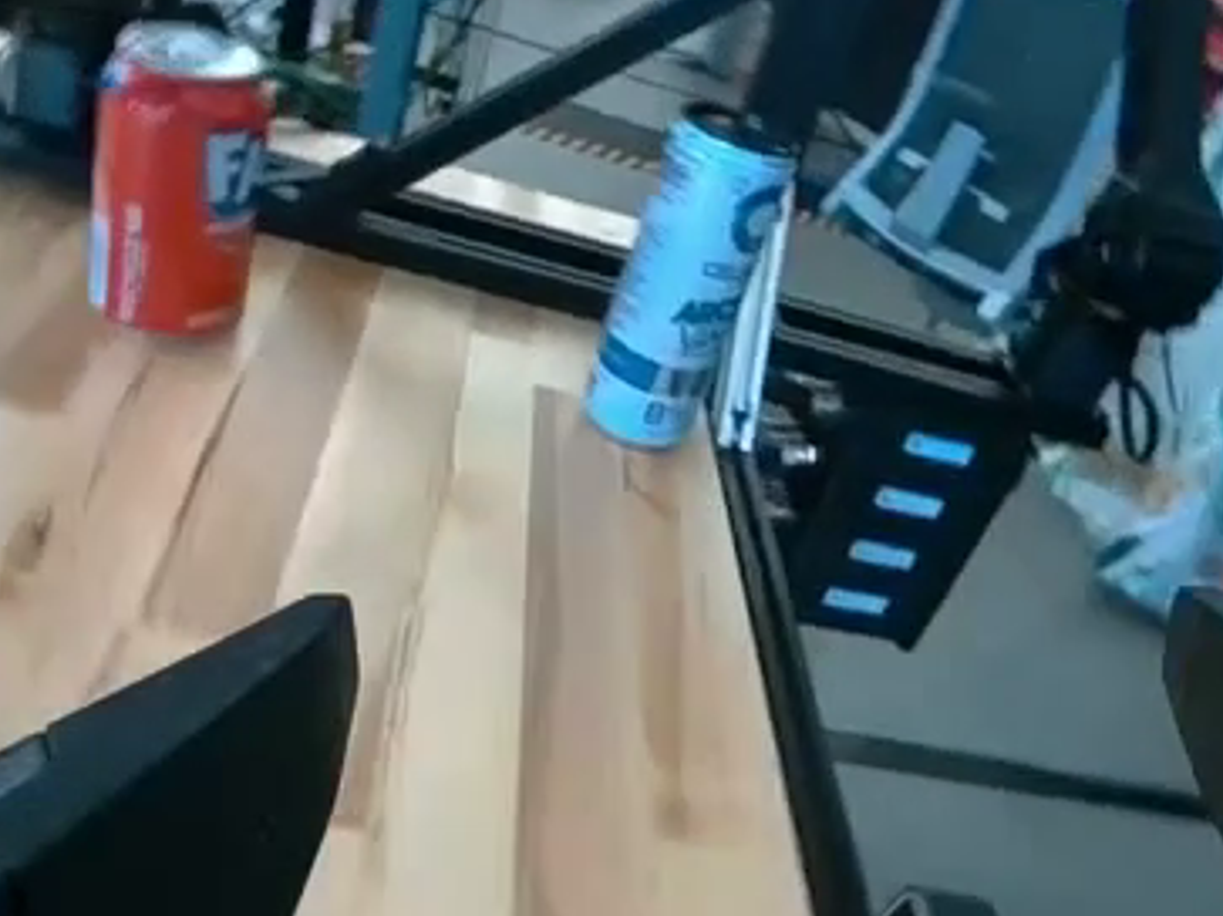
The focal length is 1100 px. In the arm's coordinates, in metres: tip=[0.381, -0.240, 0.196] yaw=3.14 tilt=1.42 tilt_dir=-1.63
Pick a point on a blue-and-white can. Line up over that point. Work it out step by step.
Blue-and-white can: pixel (688, 277)
Where the gripper would land: below the picture
Gap right in the picture ≈ 0.034 m
Gap up in the picture ≈ 0.385 m
Picture right, in the arm's axes = (cos(yaw), sin(yaw)) = (cos(3.14), sin(3.14)) = (-1.000, 0.002)
Picture up, in the arm's axes = (-sin(yaw), cos(yaw)) = (-0.002, -1.000)
Move = gap right × picture right + gap up × picture up = 0.034 × (-1.000, 0.002) + 0.385 × (-0.002, -1.000) = (-0.035, -0.385) m
Goal = tip + move = (0.381, -0.240) + (-0.035, -0.385) = (0.346, -0.625) m
Length of the move = √((-0.035)² + (-0.385)²) = 0.387 m
Lined up before moving (within 0.02 m)? 0.387 ≥ 0.02, so no
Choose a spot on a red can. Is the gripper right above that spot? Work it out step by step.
Red can: pixel (176, 170)
Where the gripper would land: below the picture
Gap right in the picture ≈ -0.182 m
Gap up in the picture ≈ 0.355 m
Picture right, in the arm's axes = (cos(yaw), sin(yaw)) = (cos(3.14), sin(3.14)) = (-1.000, 0.002)
Picture up, in the arm's axes = (-sin(yaw), cos(yaw)) = (-0.002, -1.000)
Move = gap right × picture right + gap up × picture up = -0.182 × (-1.000, 0.002) + 0.355 × (-0.002, -1.000) = (0.181, -0.355) m
Goal = tip + move = (0.381, -0.240) + (0.181, -0.355) = (0.562, -0.595) m
Length of the move = √(0.181² + (-0.355)²) = 0.398 m
Lined up (within 0.02 m)? 0.398 ≥ 0.02, so no
